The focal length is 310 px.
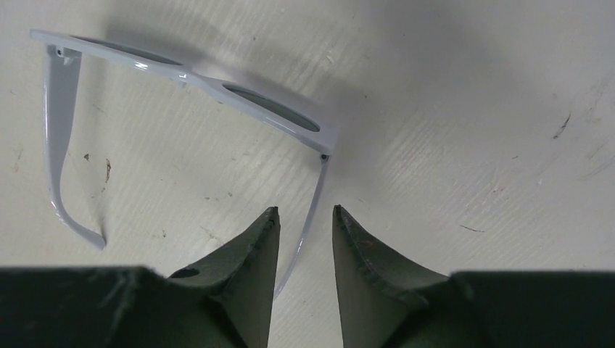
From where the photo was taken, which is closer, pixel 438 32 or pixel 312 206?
pixel 438 32

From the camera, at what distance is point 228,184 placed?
196mm

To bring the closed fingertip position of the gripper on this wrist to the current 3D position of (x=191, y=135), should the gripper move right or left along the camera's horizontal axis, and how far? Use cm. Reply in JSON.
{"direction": "left", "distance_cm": 6.8}

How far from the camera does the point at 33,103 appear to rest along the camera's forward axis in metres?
0.197

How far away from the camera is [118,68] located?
180 millimetres

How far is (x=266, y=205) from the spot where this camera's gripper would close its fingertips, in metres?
0.053

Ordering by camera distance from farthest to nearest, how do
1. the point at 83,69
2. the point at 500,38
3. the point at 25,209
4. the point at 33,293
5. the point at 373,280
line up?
1. the point at 25,209
2. the point at 83,69
3. the point at 500,38
4. the point at 373,280
5. the point at 33,293

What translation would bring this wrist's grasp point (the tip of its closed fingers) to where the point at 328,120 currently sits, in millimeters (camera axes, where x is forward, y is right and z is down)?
(22, 14, -52)

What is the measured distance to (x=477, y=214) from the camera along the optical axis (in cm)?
17.7

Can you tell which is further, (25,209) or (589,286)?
(25,209)

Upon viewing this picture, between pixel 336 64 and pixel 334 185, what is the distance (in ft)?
0.223

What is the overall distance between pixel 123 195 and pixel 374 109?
174 millimetres

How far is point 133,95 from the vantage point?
0.606 feet

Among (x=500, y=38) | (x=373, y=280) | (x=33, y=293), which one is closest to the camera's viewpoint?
(x=33, y=293)

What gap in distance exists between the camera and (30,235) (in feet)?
0.779

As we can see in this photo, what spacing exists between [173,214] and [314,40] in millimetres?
144

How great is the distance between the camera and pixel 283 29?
0.159 metres

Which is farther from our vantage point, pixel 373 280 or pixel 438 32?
pixel 438 32

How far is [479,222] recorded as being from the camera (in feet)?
0.587

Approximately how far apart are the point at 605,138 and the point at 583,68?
0.038 m

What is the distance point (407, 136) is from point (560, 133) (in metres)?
0.075

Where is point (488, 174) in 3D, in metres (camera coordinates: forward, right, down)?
(0.168, 0.100, -0.004)

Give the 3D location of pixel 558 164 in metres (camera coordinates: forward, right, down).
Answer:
(0.161, 0.133, -0.009)

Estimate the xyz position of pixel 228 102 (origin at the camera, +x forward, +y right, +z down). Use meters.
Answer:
(0.169, -0.042, -0.043)

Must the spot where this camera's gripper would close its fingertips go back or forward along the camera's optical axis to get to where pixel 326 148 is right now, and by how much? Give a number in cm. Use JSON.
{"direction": "forward", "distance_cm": 2.4}

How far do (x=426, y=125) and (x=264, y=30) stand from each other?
0.324 feet

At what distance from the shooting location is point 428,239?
18.8cm
